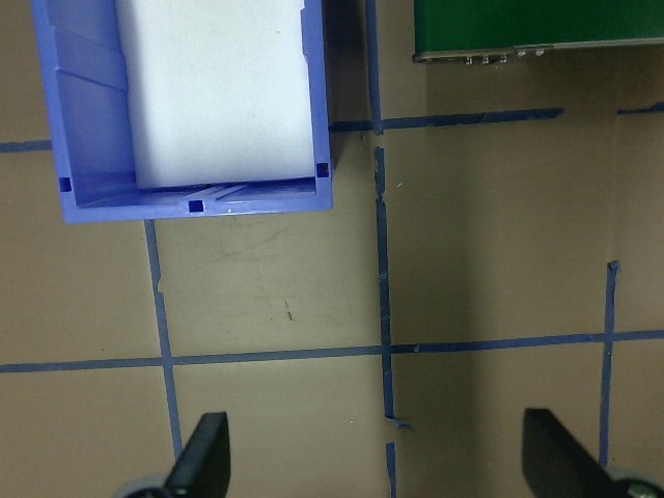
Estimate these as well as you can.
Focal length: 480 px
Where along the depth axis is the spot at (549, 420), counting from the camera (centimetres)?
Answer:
about 13.0 cm
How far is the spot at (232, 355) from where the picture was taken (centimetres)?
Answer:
about 53.0 cm
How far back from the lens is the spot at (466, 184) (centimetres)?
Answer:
about 48.7 cm
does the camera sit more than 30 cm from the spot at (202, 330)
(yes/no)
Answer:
yes
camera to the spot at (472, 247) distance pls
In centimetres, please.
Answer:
about 50.0 cm
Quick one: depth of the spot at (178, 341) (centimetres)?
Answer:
about 52.7 cm
